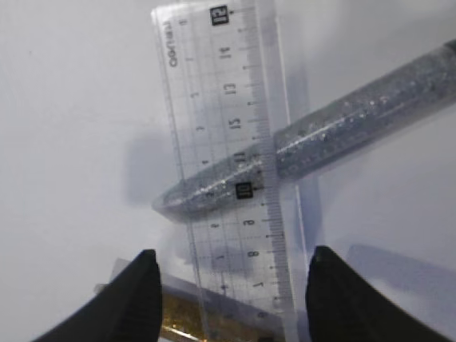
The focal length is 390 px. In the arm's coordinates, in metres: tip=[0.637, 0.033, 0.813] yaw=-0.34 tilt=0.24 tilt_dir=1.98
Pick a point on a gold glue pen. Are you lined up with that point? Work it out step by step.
Gold glue pen: pixel (206, 329)
Spot straight below the gripper: (237, 243)
Error right in the image ~ -0.009 m
Error up in the image ~ -0.026 m
Image right, in the arm's axes = (cos(yaw), sin(yaw)) = (cos(-0.34), sin(-0.34)) = (0.943, -0.333)
Image up, in the arm's axes = (-sin(yaw), cos(yaw)) = (0.333, 0.943)
Move = error right * image right + error up * image up = -0.009 * (0.943, -0.333) + (-0.026) * (0.333, 0.943) = (-0.017, -0.022) m
Goal = tip + move = (0.637, 0.033) + (-0.017, -0.022) = (0.620, 0.011) m
Length of the move = sqrt((-0.017)**2 + (-0.022)**2) = 0.028 m
Lined up (within 0.02 m)? 0.028 >= 0.02, so no
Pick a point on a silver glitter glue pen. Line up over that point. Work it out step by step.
Silver glitter glue pen: pixel (354, 116)
Spot straight below the gripper: (237, 243)
Error right in the image ~ 0.034 m
Error up in the image ~ 0.044 m
Image right, in the arm's axes = (cos(yaw), sin(yaw)) = (cos(-0.34), sin(-0.34)) = (0.943, -0.333)
Image up, in the arm's axes = (-sin(yaw), cos(yaw)) = (0.333, 0.943)
Move = error right * image right + error up * image up = 0.034 * (0.943, -0.333) + 0.044 * (0.333, 0.943) = (0.047, 0.030) m
Goal = tip + move = (0.637, 0.033) + (0.047, 0.030) = (0.684, 0.063) m
Length of the move = sqrt(0.047**2 + 0.030**2) = 0.056 m
Lined up already (within 0.02 m)? 0.056 >= 0.02, so no
